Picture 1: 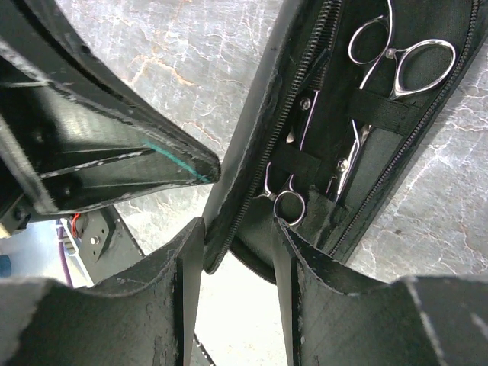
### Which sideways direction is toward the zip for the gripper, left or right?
right

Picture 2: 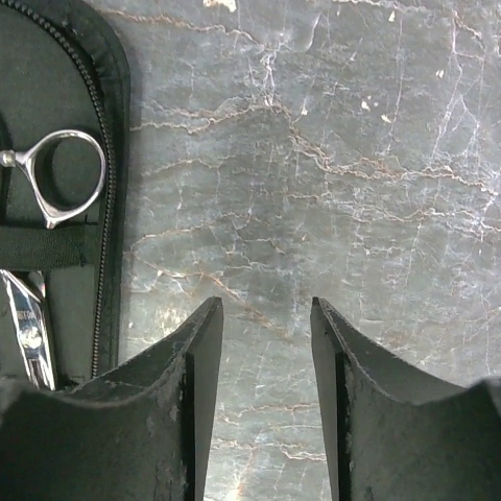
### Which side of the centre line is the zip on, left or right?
left

